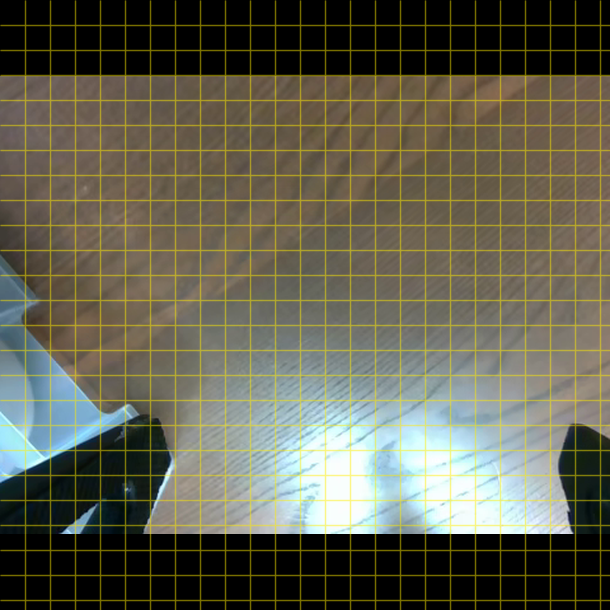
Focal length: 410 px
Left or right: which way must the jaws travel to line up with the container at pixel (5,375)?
left
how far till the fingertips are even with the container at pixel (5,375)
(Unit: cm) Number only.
17.1
